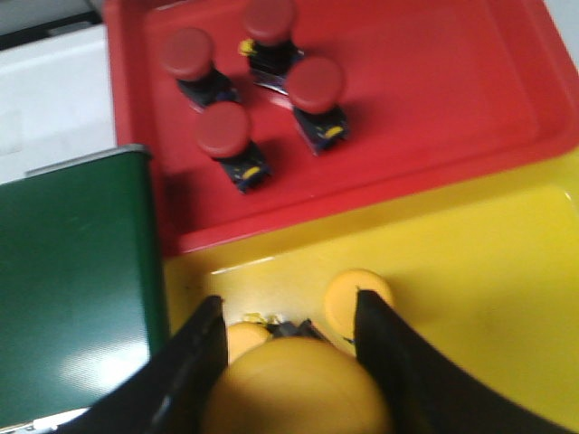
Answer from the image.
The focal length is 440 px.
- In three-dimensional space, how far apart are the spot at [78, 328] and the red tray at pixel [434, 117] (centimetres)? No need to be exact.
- 29 cm.
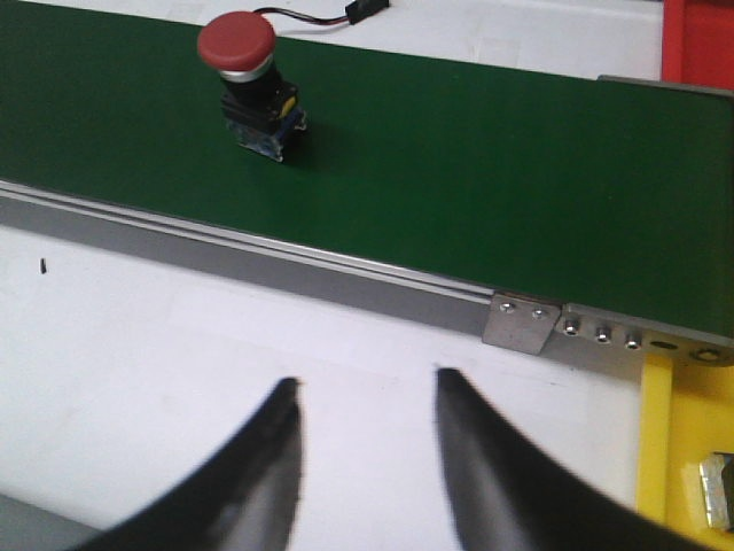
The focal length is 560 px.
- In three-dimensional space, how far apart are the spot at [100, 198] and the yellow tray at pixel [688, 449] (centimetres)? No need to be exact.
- 35 cm.
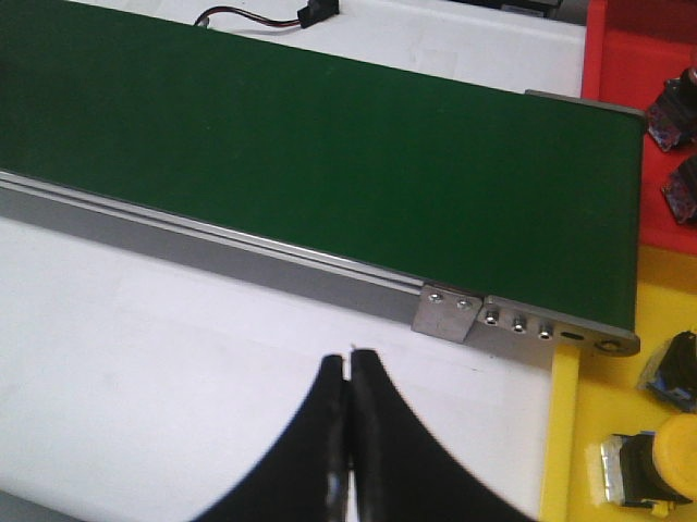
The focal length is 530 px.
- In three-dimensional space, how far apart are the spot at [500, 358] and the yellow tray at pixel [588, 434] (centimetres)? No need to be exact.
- 6 cm.
